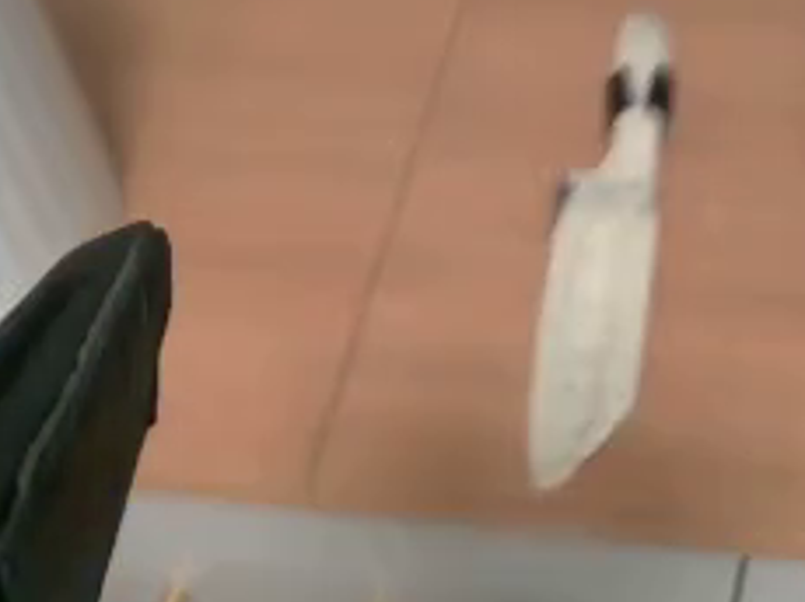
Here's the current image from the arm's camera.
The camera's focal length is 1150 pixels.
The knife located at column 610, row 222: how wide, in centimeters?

4.2 cm.

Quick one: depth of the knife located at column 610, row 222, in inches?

18.5 in.

